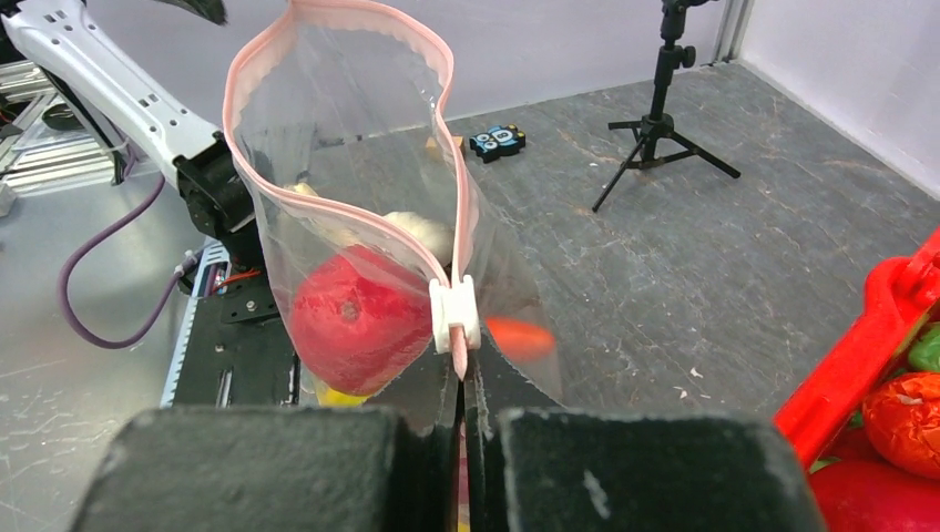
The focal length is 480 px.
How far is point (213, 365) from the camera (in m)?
0.472
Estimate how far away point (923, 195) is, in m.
0.526
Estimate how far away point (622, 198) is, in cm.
57.7
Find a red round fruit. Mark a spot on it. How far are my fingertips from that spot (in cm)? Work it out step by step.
Where the fingertips would meet: pixel (462, 321), depth ≈ 15.0 cm
Red round fruit: pixel (902, 405), depth ≈ 17.1 cm
Forward = object depth − fingertip depth = 17.1 − 15.0 = 2.1 cm
Right of the fingertips ≈ 15.8 cm
Down from the fingertips ≈ 3.3 cm
Distance = √(forward² + right² + down²) = √(2.1² + 15.8² + 3.3²) = 16.3 cm
